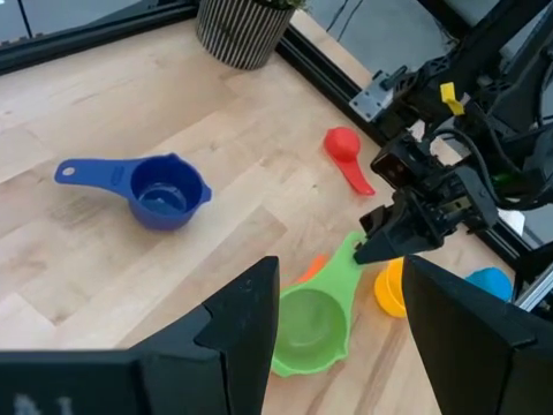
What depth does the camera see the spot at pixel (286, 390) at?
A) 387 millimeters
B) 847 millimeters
A) 387 millimeters
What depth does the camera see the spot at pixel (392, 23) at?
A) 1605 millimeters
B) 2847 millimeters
B) 2847 millimeters
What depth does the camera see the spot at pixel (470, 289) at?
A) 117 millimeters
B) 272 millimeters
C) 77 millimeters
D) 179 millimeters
C) 77 millimeters
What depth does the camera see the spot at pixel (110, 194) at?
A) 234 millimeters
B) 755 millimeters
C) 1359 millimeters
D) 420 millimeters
D) 420 millimeters
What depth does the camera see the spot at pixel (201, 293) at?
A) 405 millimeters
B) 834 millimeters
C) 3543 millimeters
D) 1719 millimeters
A) 405 millimeters
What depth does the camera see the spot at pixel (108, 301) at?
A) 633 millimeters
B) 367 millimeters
B) 367 millimeters
